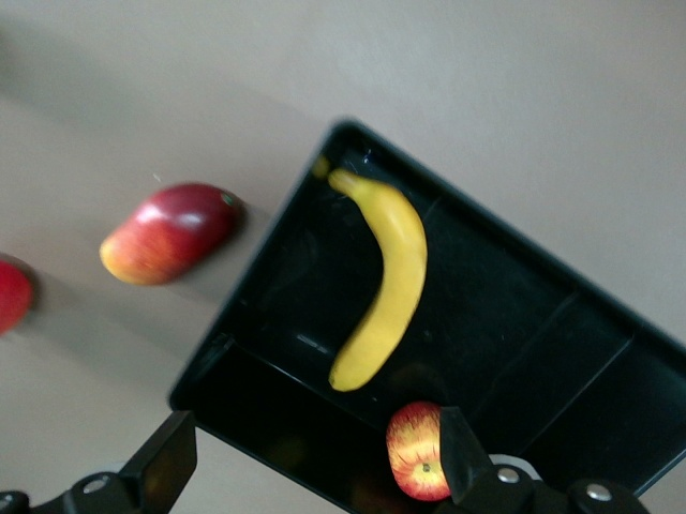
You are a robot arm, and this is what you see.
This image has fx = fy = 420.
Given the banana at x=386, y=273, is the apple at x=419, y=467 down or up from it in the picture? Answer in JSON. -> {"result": "down"}
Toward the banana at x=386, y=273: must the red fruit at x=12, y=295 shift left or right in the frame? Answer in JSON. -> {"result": "right"}
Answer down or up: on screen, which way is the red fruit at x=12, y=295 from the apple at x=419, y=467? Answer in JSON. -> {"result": "up"}
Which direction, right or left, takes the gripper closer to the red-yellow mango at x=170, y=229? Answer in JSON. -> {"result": "left"}
